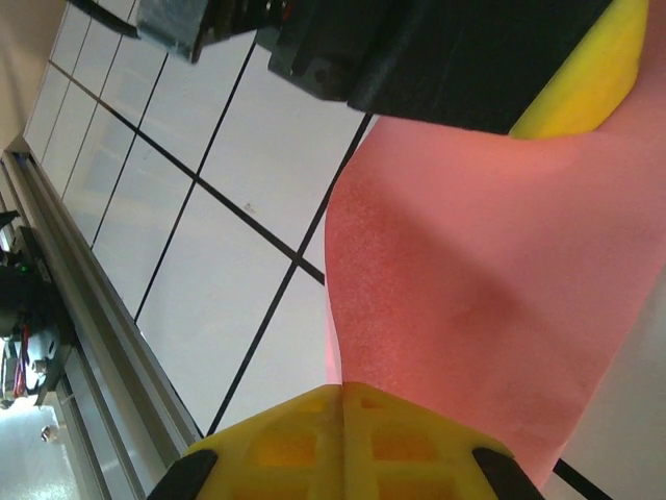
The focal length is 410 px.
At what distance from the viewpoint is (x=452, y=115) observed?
0.09 meters

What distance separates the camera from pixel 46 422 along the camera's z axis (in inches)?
12.26

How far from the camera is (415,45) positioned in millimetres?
80

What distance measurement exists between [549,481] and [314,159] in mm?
139

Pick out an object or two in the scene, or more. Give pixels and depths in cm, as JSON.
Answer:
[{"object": "rail", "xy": [99, 333], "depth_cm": 28.4}]

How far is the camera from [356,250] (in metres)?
0.15

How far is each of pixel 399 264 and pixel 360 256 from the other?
0.02 meters

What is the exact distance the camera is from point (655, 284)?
9.8 cm

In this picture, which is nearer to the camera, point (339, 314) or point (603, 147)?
point (603, 147)

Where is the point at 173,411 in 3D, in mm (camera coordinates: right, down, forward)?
(-84, 83, 214)

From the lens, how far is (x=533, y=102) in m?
0.09

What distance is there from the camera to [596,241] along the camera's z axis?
0.348 feet

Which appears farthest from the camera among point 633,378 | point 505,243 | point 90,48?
point 90,48

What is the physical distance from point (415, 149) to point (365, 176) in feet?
0.07

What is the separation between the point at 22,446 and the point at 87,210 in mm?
201

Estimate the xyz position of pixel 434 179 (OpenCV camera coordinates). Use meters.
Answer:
(0.034, -0.025, 0.137)

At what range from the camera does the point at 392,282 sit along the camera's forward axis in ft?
0.47

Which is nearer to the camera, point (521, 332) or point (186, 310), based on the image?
point (521, 332)
